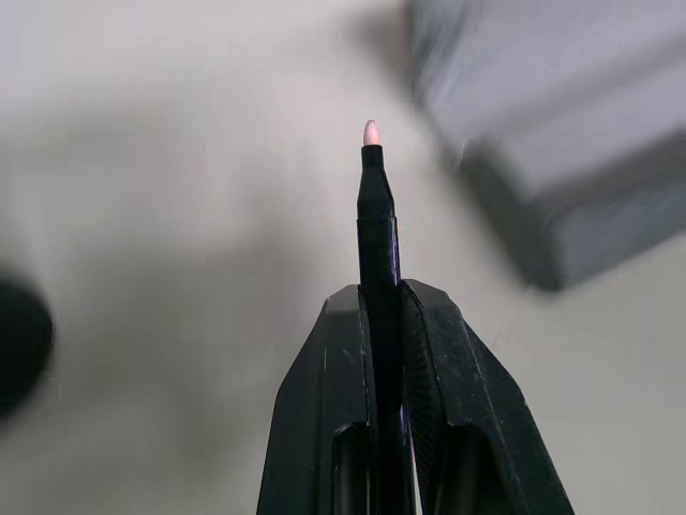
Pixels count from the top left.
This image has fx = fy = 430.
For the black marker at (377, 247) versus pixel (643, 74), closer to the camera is the black marker at (377, 247).
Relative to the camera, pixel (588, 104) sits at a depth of 17.1 centimetres.
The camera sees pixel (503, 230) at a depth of 15.4 centimetres.
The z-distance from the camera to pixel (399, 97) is 16.9 centimetres.
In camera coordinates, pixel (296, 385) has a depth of 6.5 centimetres.
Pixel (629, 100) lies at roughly 17.2 centimetres from the camera.
